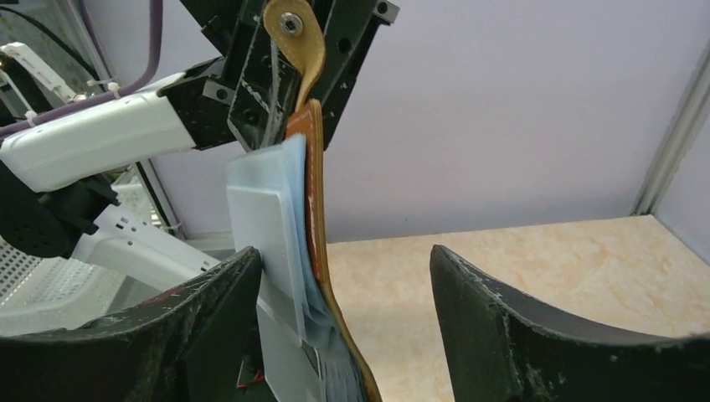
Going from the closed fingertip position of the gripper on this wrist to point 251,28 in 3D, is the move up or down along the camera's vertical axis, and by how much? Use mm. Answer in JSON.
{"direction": "up", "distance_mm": 116}

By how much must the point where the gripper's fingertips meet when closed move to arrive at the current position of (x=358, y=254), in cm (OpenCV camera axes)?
(1.1, 8.1, 58.0)

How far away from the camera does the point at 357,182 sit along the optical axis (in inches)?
29.17

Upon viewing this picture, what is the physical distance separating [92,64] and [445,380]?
72.7cm

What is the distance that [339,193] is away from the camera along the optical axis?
75.3 centimetres

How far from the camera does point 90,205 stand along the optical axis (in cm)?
37.9

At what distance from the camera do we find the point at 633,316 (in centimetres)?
56.1

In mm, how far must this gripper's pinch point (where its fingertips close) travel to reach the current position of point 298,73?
82

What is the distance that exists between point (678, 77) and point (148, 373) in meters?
0.858

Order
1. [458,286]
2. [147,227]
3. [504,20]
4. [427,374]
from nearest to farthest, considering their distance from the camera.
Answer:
1. [458,286]
2. [147,227]
3. [427,374]
4. [504,20]

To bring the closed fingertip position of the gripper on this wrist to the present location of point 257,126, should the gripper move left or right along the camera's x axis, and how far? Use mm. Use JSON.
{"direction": "left", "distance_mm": 46}

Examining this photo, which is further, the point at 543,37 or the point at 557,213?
the point at 557,213

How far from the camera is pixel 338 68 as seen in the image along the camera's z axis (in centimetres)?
18.9

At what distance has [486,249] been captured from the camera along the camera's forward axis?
70.8 cm

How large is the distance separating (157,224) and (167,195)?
0.225ft

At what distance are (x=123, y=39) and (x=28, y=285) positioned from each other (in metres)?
0.516

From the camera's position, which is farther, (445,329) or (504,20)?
(504,20)

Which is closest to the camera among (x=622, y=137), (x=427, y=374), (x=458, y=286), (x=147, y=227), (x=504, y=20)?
(x=458, y=286)

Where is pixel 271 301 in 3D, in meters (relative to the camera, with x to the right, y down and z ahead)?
(-0.035, 0.041, 0.152)

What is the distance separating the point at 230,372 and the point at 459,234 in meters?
0.687

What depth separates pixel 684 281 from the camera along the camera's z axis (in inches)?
23.88

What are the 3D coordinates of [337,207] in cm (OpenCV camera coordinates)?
(-3.7, 0.8, 77.5)

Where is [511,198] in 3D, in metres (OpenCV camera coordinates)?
(0.331, -0.012, 0.763)

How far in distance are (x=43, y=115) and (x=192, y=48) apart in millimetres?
310

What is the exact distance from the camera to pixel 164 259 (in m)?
0.413

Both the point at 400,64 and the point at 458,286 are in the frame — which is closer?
the point at 458,286

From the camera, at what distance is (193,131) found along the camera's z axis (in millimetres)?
295
